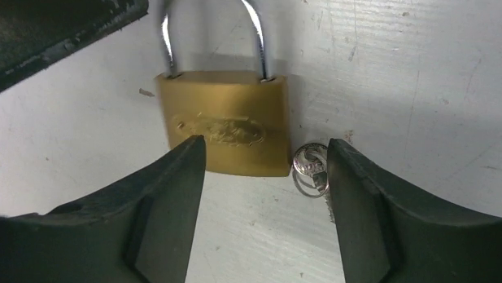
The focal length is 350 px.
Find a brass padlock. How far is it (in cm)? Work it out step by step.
Location: (225, 105)
Opposite edges: (156, 77), (267, 72)
Span in pixels = √((267 − 156)² + (77 − 72)²) = 111 px
Actual span ≈ 5.7 cm
Depth = focal length × actual span / span in pixels = 350 × 5.7 / 111 = 18.0 cm
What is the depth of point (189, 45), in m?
0.196
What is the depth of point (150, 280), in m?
0.083
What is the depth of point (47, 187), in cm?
28.0
